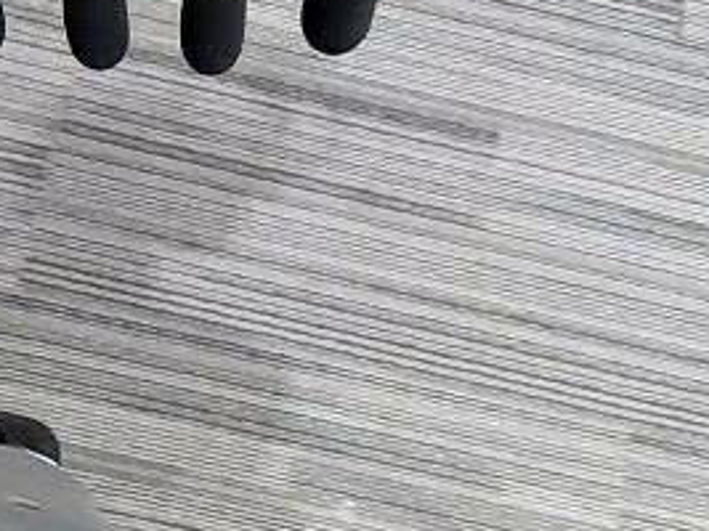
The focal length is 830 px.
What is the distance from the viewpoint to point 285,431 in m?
0.58

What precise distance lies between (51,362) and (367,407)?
0.22 metres

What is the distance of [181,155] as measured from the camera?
59.0 cm

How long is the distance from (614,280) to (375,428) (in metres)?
0.21

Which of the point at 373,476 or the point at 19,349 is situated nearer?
the point at 19,349

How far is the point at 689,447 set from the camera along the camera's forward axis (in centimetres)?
66.8

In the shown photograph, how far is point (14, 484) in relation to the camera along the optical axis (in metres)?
0.32

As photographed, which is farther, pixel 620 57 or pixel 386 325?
pixel 620 57

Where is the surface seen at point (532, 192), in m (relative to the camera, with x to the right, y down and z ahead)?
(0.126, -0.054, 0.666)

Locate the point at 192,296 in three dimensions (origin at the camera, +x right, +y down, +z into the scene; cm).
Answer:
(-11.2, 2.2, 57.6)

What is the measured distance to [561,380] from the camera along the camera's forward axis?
64.8cm

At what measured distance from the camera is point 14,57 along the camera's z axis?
0.56 metres

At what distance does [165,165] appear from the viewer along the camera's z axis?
1.918 feet

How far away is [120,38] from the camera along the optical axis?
0.642 ft

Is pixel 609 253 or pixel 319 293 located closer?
pixel 319 293

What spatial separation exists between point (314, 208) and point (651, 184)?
25.7 centimetres

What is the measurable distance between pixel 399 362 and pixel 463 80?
219 millimetres

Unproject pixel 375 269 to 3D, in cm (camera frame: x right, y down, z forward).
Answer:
(1.3, 0.3, 62.0)

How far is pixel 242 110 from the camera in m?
0.61

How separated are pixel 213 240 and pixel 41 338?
0.14 metres

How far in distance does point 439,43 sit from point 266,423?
1.030 ft

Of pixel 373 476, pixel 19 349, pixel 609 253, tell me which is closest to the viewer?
pixel 19 349

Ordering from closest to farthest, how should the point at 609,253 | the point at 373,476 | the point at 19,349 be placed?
the point at 19,349, the point at 373,476, the point at 609,253
